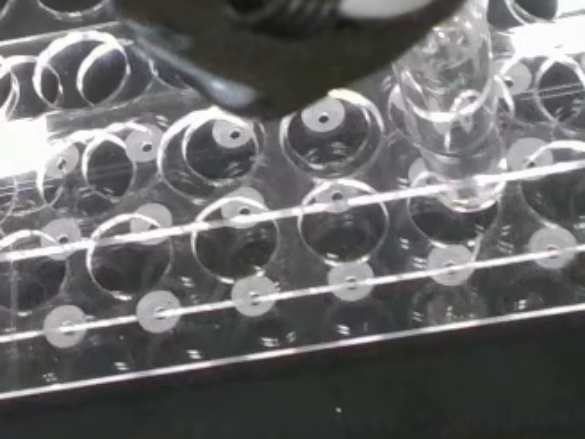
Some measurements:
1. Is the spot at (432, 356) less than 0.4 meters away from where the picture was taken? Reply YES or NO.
YES
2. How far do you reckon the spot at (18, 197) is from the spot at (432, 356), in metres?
0.110 meters
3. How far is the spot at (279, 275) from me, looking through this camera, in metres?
0.254 meters
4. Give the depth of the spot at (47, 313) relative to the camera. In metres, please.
0.263 meters
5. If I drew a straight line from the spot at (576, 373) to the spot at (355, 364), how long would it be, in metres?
0.050 meters
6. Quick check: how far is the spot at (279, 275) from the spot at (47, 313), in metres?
0.058 meters
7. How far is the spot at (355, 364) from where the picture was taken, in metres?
0.259 meters
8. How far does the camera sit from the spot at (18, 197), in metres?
0.272 meters
